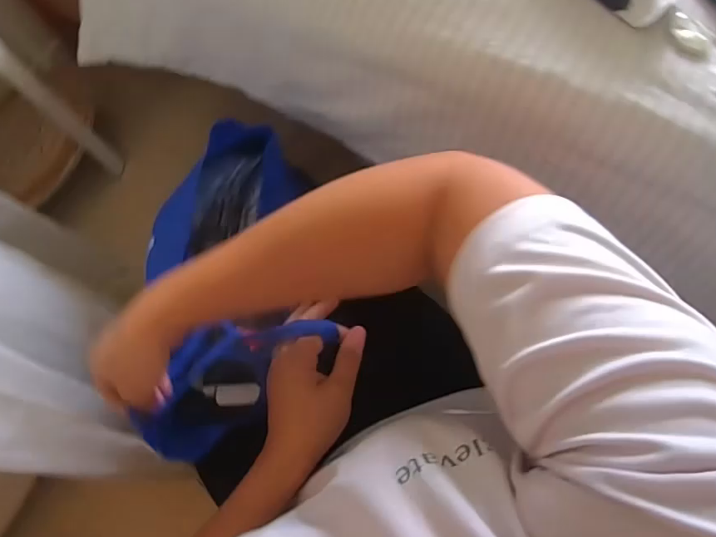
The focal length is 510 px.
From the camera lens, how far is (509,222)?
259 millimetres

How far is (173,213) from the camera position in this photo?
58.6cm

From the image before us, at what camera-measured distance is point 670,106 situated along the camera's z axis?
31.2 cm

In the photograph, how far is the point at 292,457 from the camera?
0.38 metres

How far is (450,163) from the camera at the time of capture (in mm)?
299

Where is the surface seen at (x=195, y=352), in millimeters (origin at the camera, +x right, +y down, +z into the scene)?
(-152, 81, 462)

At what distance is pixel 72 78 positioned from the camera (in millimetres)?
929

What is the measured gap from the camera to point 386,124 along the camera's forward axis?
19.08 inches

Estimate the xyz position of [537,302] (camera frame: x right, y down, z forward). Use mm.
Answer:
(84, 16, 228)

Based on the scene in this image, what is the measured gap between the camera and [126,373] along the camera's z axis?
356mm

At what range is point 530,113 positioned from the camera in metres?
0.37

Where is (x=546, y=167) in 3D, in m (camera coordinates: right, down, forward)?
(0.157, -0.080, 0.396)
